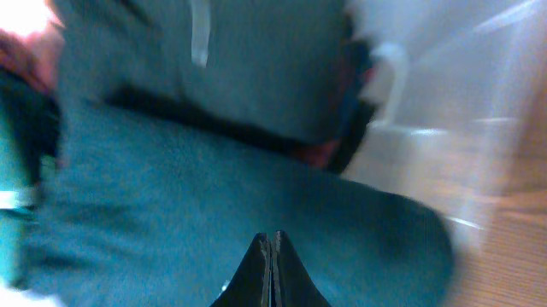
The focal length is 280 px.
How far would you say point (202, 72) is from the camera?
0.524ft

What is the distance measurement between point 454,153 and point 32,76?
12.91 inches

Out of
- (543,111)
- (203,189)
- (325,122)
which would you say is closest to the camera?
(203,189)

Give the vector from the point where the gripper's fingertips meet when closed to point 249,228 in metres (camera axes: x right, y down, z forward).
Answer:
(-0.011, 0.006, 0.052)

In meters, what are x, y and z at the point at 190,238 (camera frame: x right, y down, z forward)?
(-0.043, 0.046, 0.148)

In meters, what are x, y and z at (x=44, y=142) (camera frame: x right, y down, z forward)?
(-0.140, -0.006, 0.170)

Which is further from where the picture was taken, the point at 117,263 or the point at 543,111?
the point at 543,111

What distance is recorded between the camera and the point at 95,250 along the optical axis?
0.15 meters

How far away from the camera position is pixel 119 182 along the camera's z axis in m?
0.15

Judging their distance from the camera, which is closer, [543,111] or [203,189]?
[203,189]

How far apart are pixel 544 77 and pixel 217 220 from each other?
1.012ft

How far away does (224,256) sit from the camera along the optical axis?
148mm

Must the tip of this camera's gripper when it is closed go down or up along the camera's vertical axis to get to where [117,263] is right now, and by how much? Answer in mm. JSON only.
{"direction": "down", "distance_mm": 28}

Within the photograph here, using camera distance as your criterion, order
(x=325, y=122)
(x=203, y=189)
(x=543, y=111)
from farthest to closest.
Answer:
(x=543, y=111) > (x=325, y=122) > (x=203, y=189)

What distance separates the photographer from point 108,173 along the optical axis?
148 mm

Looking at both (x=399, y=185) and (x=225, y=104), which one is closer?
(x=225, y=104)

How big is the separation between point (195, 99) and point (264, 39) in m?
0.05

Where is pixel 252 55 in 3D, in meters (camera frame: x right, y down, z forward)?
(-0.011, -0.055, 0.158)

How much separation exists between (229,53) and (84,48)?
8.0cm

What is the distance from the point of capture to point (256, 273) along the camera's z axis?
6.5cm

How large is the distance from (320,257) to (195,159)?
0.08 m

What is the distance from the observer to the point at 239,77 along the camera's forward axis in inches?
6.30

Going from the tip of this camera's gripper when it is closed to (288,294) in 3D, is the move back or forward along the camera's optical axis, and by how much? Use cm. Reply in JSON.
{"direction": "back", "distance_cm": 3.8}

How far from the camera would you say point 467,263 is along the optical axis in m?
0.26

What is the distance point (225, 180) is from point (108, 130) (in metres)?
0.07

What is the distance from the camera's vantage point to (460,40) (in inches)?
9.93

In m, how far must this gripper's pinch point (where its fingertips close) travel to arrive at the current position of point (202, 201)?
0.06
